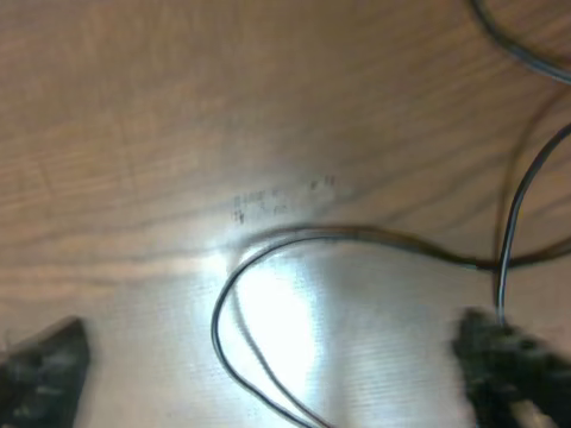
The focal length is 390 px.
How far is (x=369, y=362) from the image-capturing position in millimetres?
300

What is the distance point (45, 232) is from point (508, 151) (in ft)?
1.070

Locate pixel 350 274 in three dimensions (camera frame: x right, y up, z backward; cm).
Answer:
(4.5, -4.2, -27.7)

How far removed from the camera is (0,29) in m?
0.236

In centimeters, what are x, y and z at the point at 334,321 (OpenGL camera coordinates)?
(3.6, -8.0, -29.1)

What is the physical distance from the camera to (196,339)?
1.004 ft

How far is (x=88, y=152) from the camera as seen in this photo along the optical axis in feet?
0.854

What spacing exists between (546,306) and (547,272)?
1.02 inches

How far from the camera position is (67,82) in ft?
0.805

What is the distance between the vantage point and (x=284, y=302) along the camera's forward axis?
289 millimetres

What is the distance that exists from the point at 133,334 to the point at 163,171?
143 millimetres

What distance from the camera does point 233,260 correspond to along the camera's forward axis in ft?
0.919

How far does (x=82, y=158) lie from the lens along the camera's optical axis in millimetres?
262

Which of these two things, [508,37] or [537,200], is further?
[537,200]

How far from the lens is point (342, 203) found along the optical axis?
0.260m

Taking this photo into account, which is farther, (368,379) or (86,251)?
(368,379)

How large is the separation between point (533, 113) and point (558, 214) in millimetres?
68

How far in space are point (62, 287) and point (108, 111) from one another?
0.150 m

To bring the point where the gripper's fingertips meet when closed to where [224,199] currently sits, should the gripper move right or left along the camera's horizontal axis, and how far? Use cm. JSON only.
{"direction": "left", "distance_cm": 3.7}

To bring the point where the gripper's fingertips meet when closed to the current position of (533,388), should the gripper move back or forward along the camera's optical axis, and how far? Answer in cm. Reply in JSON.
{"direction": "back", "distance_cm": 2.1}

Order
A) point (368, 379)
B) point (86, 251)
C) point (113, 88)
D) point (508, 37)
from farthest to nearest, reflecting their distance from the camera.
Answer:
point (368, 379) > point (86, 251) > point (113, 88) > point (508, 37)

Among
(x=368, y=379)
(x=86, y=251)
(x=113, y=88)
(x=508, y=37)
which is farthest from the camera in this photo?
(x=368, y=379)

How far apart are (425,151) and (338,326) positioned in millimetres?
140

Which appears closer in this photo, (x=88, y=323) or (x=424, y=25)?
(x=424, y=25)

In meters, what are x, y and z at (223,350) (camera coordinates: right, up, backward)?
(-0.050, -0.109, -0.308)

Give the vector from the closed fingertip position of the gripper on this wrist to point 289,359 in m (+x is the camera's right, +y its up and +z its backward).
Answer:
(0.009, -0.081, -0.211)

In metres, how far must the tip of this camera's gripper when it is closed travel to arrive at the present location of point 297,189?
0.172
